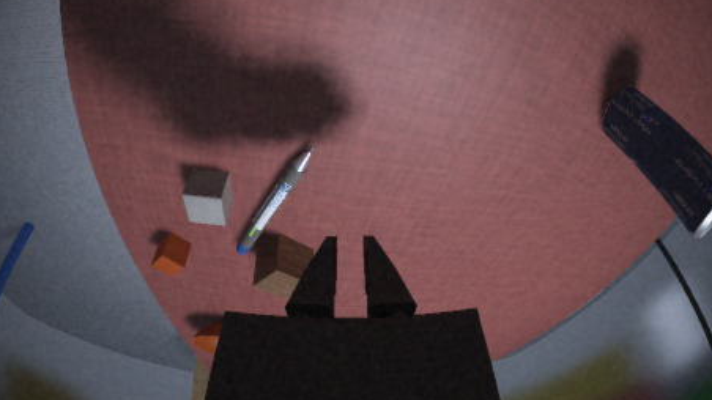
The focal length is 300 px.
required lateral move for the marker @ (274, 200) ... left
distance from fingertips to the can @ (670, 159) (cm) ... 23
jaw tips to the block @ (208, 197) forward along the gripper's axis (cm) ... 4
